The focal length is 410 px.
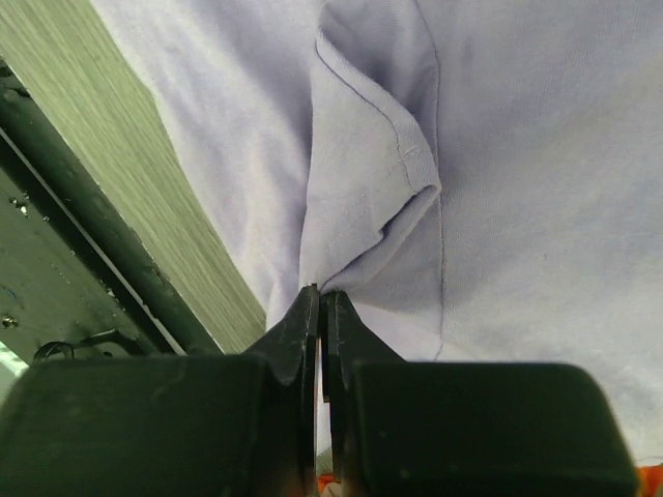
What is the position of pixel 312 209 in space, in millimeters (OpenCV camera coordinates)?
(-8, -15, 160)

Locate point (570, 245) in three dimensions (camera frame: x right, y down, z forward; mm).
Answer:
(101, -1, 171)

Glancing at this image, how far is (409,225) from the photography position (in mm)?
153

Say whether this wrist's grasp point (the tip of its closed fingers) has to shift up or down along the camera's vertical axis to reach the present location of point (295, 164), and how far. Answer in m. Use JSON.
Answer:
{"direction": "up", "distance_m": 0.052}

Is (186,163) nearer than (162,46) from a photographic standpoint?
No

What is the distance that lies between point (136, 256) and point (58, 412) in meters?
0.229

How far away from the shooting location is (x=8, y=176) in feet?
0.662

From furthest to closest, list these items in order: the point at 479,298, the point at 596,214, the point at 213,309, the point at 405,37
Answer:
the point at 213,309
the point at 479,298
the point at 596,214
the point at 405,37

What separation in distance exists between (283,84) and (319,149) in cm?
2.8

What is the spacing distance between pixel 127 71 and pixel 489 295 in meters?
0.183

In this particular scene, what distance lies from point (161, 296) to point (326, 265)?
151 millimetres

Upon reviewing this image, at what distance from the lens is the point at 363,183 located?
0.484ft

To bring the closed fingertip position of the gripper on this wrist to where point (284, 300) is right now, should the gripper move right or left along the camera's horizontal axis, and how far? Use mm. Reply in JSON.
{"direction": "left", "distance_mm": 20}

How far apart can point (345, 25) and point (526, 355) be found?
0.170m

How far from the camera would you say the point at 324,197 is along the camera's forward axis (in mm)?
154

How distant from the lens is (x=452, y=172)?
6.30 inches

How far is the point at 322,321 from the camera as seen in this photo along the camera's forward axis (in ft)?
0.368

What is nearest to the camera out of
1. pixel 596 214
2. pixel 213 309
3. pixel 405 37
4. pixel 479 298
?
pixel 405 37

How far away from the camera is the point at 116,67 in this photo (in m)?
0.163

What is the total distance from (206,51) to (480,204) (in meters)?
0.120

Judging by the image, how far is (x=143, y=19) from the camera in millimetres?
145

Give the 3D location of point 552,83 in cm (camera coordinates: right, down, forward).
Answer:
(7.7, -5.8, 14.0)

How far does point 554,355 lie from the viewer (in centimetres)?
19.8

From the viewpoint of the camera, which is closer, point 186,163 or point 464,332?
point 186,163

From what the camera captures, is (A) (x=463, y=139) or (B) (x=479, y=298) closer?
(A) (x=463, y=139)

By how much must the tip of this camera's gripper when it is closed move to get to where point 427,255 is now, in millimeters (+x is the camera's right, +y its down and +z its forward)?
(44, -15, 27)

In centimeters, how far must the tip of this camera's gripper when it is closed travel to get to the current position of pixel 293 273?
4.2
